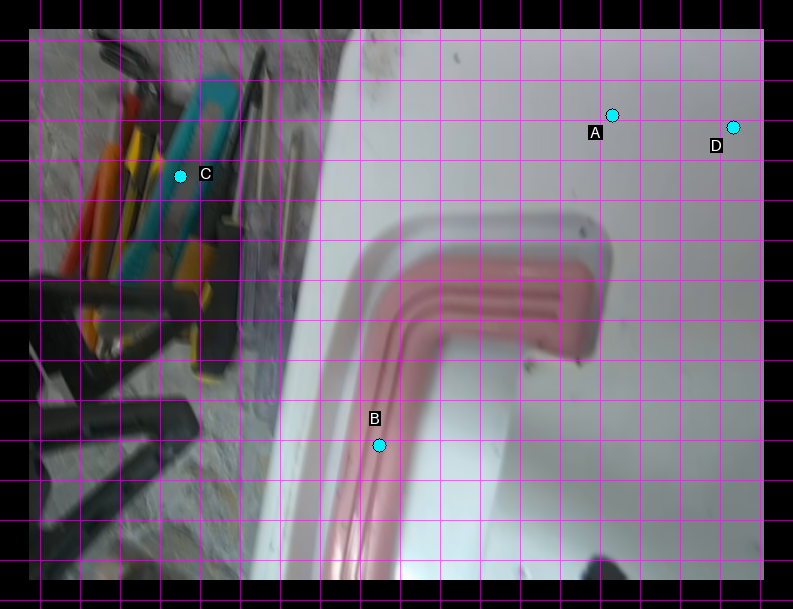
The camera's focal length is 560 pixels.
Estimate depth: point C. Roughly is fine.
12 inches.

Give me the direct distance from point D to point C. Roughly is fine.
11 inches.

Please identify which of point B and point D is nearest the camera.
Point D.

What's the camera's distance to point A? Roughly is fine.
5 inches.

